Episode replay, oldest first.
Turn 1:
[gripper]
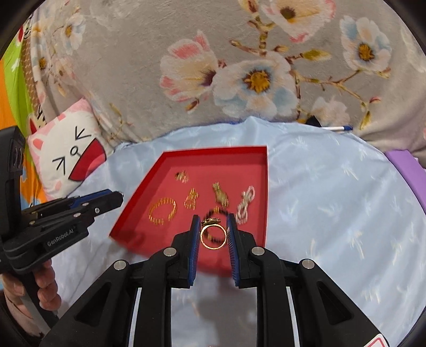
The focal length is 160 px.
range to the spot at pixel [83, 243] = 11 in
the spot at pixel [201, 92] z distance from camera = 16 in
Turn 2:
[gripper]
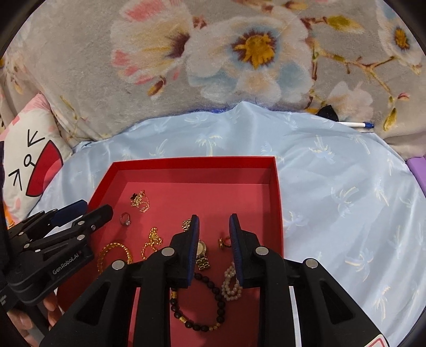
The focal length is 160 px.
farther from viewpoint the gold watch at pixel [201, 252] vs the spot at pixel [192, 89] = the spot at pixel [192, 89]
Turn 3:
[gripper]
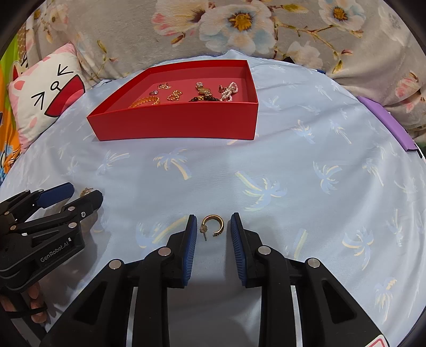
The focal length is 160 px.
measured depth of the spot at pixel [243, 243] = 3 in
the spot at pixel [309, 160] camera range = 7 in
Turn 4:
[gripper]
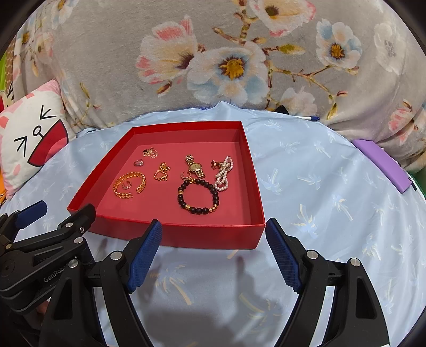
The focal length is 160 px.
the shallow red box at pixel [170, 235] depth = 6 in
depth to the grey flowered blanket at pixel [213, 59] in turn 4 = 13 in
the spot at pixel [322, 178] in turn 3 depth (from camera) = 6 in
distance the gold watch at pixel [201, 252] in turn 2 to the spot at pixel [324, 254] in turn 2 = 5 in
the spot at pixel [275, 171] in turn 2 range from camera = 6 in
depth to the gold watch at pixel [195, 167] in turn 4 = 11 in
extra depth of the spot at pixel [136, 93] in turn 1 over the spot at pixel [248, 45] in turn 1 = 6 in
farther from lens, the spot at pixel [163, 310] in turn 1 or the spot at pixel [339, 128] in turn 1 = the spot at pixel [339, 128] in turn 1
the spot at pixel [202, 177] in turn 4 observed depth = 10 in
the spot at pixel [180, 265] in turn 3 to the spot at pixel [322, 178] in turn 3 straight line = 6 in
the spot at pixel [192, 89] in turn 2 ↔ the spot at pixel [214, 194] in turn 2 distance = 8 in
